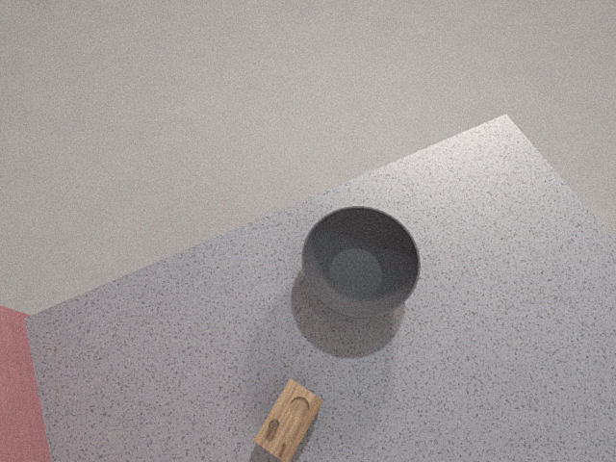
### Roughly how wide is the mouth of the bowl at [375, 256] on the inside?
18.5cm.

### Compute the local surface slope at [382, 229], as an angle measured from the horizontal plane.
60 deg.

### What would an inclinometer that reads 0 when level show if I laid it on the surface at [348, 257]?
0 deg.

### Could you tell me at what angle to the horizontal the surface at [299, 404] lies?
0 deg.

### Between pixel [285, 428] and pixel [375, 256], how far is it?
32.4cm.

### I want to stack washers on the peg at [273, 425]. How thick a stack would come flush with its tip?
2.1cm.

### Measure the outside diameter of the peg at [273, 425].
1.4cm.

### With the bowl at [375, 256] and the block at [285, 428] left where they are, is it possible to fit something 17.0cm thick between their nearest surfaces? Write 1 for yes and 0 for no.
0

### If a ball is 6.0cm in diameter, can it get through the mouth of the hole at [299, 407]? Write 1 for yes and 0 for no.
0

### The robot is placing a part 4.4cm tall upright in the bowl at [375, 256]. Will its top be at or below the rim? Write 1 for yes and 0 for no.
1

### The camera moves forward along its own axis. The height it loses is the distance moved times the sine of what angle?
66 deg.

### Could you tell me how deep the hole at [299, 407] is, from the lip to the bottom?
0.7cm.

